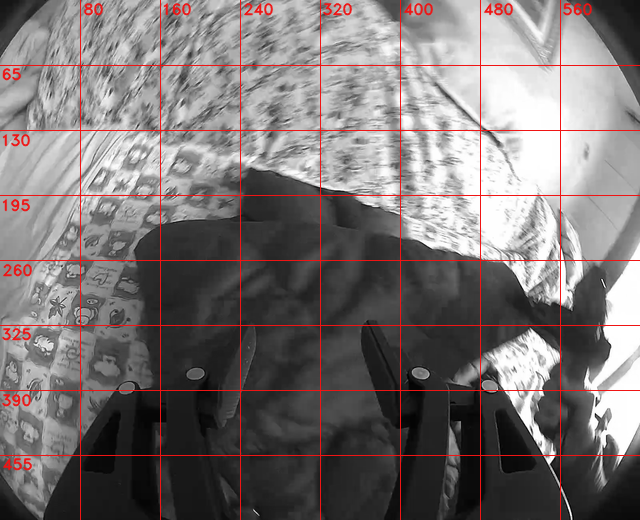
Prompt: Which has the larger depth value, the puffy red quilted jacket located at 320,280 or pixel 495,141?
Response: Pixel 495,141

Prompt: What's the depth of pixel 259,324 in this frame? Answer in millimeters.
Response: 160 mm

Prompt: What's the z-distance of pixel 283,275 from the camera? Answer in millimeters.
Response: 187 mm

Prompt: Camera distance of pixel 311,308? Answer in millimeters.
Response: 177 mm

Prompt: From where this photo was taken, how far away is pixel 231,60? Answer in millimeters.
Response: 236 mm

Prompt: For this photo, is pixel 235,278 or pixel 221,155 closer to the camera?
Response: Pixel 235,278

